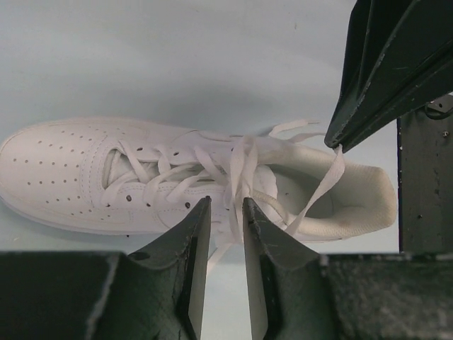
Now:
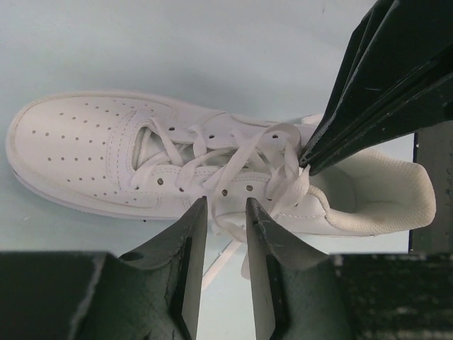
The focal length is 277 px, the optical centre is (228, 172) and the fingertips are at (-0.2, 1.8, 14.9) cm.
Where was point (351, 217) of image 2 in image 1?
[316, 223]
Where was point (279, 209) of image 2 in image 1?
[235, 217]
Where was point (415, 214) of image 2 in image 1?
[377, 217]
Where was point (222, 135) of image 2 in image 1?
[186, 152]
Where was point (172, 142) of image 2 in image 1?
[138, 161]
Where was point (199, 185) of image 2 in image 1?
[163, 200]
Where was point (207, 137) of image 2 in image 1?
[171, 154]
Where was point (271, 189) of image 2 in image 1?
[228, 199]
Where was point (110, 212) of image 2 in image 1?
[90, 229]
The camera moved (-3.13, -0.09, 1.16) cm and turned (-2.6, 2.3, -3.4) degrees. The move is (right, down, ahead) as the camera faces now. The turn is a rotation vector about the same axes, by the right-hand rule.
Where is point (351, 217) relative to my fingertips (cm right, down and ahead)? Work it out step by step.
In image 1: (316, 223)
Lens distortion: small
Corrected for the turn = (316, 223) rotated by (2.6, -2.3, 3.4) degrees = (301, 214)
Parallax in x = 301 − 351 = -50 px
Pixels from centre = 301 − 228 = 73 px
Depth = (focal length × move right − pixels from centre × move ahead) ÷ parallax = (277 × (-3.13) − 73 × 1.16) ÷ (-50) = (-867.01 − 84.68) ÷ (-50) = -951.69 ÷ (-50) = 19.0 cm
Right of the camera = (x − centre x) × depth ÷ focal length = (351 − 228) × 19.0 ÷ 277 = 8.4 cm
Down from the camera = (y − centre y) × depth ÷ focal length = (217 − 172) × 19.0 ÷ 277 = 3.1 cm
Offset = (right, down, depth) − fingertips = (8.4, 3.1, 19.0) − (-0.2, 1.8, 14.9) = (8.6, 1.3, 4.1) cm
Would the fingertips close on that exact spot? no
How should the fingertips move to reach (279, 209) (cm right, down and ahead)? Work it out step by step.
In image 1: (235, 217)
Lens distortion: small
Corrected for the turn = (235, 217) rotated by (2.6, -2.3, 3.4) degrees = (222, 204)
Parallax in x = 222 − 279 = -57 px
Pixels from centre = 222 − 228 = -6 px
Depth = (focal length × move right − pixels from centre × move ahead) ÷ parallax = (277 × (-3.13) − (-6) × 1.16) ÷ (-57) = (-867.01 − (-6.96)) ÷ (-57) = -860.05 ÷ (-57) = 15.1 cm
Right of the camera = (x − centre x) × depth ÷ focal length = (279 − 228) × 15.1 ÷ 277 = 2.8 cm
Down from the camera = (y − centre y) × depth ÷ focal length = (209 − 172) × 15.1 ÷ 277 = 2.0 cm
Offset = (right, down, depth) − fingertips = (2.8, 2.0, 15.1) − (-0.2, 1.8, 14.9) = (3.0, 0.2, 0.2) cm
Would the fingertips close on that exact spot? maybe
